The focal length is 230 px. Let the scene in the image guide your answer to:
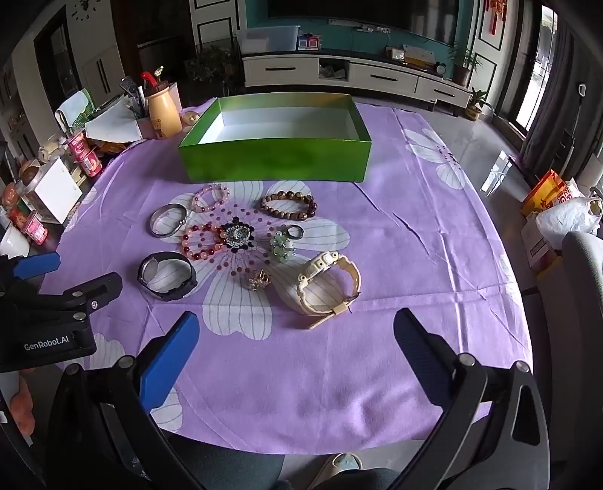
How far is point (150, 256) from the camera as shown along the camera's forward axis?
0.23 meters

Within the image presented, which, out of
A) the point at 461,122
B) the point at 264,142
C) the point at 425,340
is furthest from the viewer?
the point at 461,122

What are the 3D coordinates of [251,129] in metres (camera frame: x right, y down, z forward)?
(-0.097, -0.241, 0.432)

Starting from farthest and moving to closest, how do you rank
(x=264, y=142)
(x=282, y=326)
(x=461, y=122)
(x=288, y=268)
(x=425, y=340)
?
(x=461, y=122) > (x=264, y=142) > (x=288, y=268) > (x=282, y=326) > (x=425, y=340)

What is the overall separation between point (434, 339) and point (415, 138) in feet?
1.63

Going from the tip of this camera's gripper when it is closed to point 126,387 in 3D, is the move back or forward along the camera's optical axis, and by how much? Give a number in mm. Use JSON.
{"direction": "back", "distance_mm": 82}

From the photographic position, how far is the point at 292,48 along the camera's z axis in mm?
1306

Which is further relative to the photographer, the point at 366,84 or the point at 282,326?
the point at 366,84

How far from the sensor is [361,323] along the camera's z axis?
0.22m

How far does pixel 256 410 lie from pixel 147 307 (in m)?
0.17

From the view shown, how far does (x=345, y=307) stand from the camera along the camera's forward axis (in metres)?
0.21

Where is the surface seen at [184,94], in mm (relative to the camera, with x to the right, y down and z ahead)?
(-892, -1187, 1377)

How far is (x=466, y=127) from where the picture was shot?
1.53 metres

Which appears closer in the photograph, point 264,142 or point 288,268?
point 288,268

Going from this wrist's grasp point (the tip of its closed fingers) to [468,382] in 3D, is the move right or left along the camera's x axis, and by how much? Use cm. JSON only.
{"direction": "right", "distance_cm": 5.3}

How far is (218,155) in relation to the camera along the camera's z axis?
29.7cm

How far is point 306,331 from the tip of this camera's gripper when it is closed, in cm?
9.9

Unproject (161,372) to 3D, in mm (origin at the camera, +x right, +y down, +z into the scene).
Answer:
(-51, 48, 66)

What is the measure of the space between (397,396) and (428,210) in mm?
257

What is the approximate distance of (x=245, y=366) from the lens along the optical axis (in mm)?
194

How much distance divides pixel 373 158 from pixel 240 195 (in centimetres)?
23.6

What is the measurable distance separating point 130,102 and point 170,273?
20.74 inches

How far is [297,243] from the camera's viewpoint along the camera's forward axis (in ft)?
0.90

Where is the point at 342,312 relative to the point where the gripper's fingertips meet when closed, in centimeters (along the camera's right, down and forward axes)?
(4.4, 3.1, 9.6)

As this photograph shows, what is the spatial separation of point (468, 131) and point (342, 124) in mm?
1924

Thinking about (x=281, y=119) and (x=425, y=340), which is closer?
(x=425, y=340)

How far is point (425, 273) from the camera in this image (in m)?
0.25
